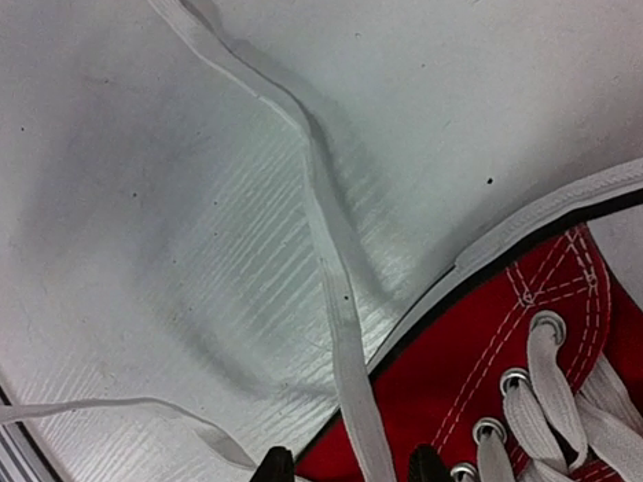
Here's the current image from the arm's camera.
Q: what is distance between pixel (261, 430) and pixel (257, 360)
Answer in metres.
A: About 0.031 m, straight-line.
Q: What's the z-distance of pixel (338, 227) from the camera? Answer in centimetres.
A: About 15.7 cm from the camera.
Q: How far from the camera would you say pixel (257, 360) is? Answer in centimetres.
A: It's roughly 17.5 cm from the lens.
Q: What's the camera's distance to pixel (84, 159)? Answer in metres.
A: It's roughly 0.198 m from the lens.
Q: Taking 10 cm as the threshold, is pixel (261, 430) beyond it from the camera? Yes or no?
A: Yes
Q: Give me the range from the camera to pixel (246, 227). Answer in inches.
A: Around 6.7 in.
